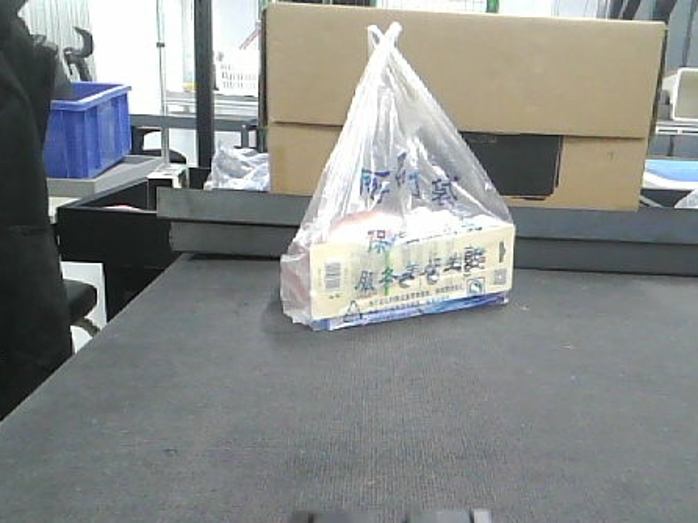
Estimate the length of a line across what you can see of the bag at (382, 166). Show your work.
Real size ~ 24.5 cm
Edge pixels: (366, 63), (406, 317)
Apparent size = sqrt((406 - 366)**2 + (317 - 63)**2) = 257 px
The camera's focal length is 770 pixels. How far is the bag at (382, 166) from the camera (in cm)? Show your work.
Distance = focal length * real size / apparent size = 770 * 24.5 / 257 = 73.4 cm
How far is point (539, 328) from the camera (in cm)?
72.3
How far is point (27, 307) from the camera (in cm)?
95.0
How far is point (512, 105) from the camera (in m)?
0.885
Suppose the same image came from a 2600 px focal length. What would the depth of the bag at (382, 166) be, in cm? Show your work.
Distance = focal length * real size / apparent size = 2600 * 24.5 / 257 = 247.9 cm
